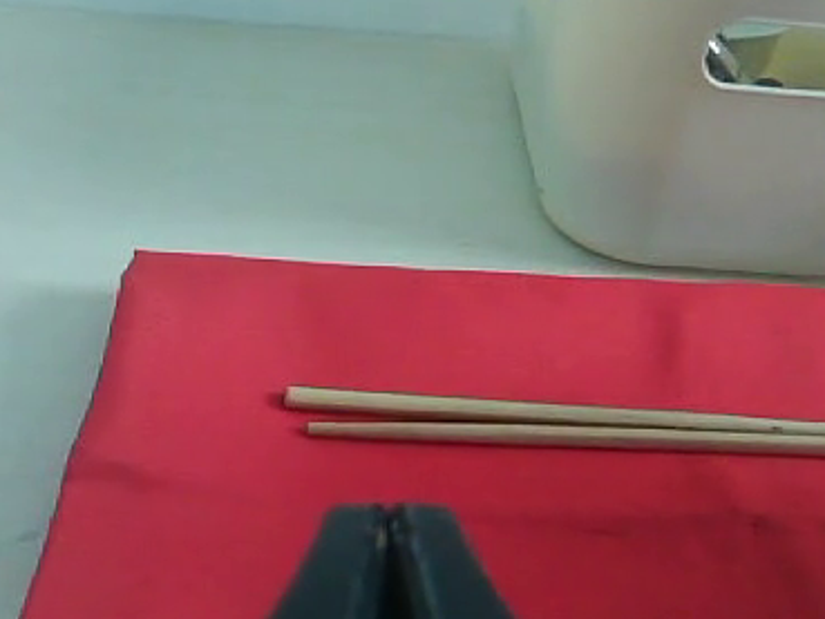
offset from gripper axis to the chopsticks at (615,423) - right by 7.8 cm / down by 10.4 cm
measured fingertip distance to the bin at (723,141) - 35.3 cm
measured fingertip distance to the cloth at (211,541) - 21.2 cm
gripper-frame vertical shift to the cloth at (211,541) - down by 10.9 cm
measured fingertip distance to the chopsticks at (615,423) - 27.3 cm
